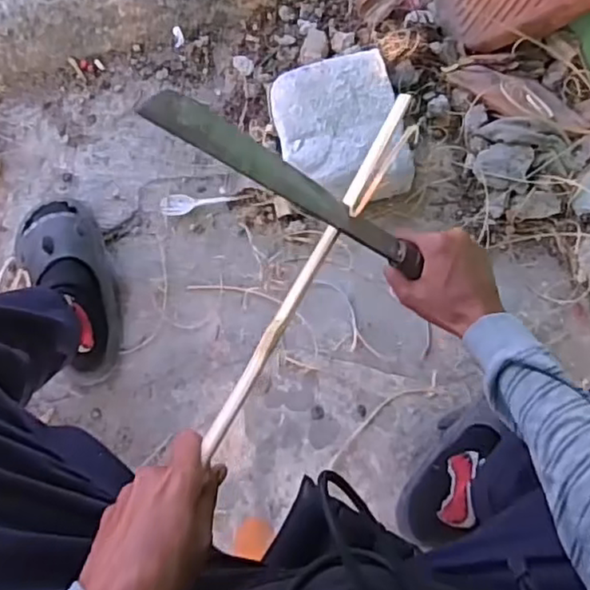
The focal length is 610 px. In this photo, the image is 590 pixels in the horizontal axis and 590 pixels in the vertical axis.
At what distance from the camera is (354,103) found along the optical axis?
0.937 metres

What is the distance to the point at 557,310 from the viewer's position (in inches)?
37.21

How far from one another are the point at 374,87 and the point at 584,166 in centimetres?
35.9

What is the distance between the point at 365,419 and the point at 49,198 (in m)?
0.624

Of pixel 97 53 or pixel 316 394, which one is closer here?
pixel 316 394

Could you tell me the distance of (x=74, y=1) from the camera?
3.443 feet

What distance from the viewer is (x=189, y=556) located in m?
0.450

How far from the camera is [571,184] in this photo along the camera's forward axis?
951mm

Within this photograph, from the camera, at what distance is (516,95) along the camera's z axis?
96.7cm

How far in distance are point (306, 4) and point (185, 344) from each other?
0.650 metres

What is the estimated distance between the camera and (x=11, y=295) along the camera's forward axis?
0.778 meters

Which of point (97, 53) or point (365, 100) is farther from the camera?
point (97, 53)

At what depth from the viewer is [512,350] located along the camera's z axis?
539 millimetres

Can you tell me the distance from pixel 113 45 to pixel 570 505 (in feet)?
3.327

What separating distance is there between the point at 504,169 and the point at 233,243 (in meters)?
0.457

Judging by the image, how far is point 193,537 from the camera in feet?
1.499

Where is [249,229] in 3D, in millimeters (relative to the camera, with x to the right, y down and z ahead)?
(-74, -114, 1017)

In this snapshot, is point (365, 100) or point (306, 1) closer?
point (365, 100)

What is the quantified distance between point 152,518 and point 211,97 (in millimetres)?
802

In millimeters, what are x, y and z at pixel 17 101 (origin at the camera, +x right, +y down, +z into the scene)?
(-504, -355, 1096)

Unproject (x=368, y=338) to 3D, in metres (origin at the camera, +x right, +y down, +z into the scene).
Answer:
(0.114, 0.060, 0.964)
